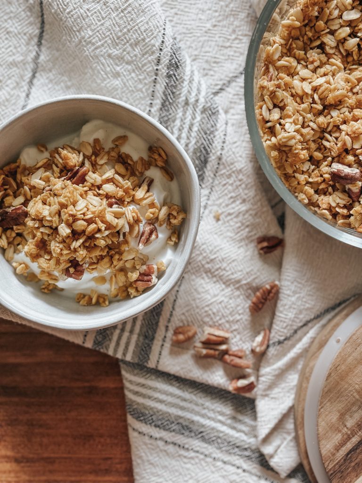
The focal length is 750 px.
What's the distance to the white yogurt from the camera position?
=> about 44.7 centimeters
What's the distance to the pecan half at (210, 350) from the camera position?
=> about 50.1 centimeters
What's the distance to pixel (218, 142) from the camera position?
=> about 49.3 centimeters
